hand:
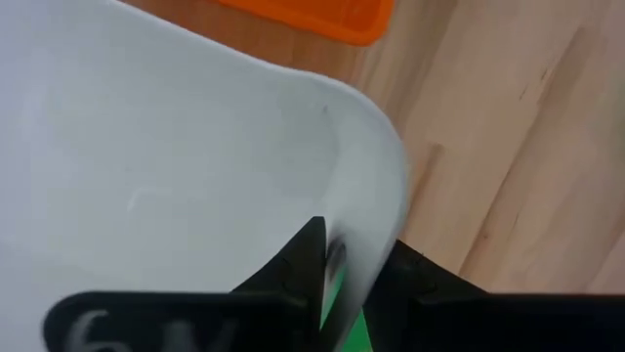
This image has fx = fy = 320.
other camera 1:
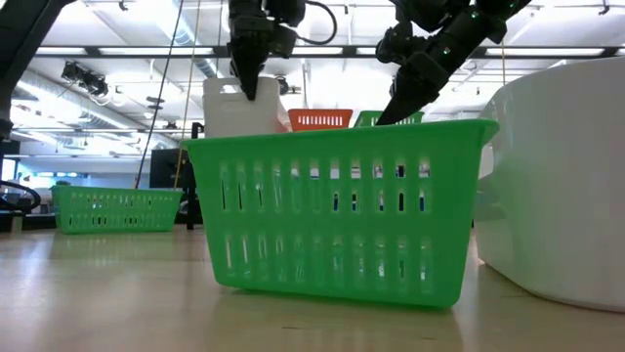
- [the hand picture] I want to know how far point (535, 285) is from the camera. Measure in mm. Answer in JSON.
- {"answer_mm": 346}
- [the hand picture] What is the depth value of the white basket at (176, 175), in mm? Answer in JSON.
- {"answer_mm": 266}
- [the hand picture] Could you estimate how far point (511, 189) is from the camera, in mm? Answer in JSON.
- {"answer_mm": 319}
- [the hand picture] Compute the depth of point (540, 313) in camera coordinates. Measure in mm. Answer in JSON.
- {"answer_mm": 35}
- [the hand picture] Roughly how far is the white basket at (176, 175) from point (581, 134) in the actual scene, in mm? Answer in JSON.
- {"answer_mm": 380}
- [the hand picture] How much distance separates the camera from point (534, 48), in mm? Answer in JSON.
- {"answer_mm": 286}
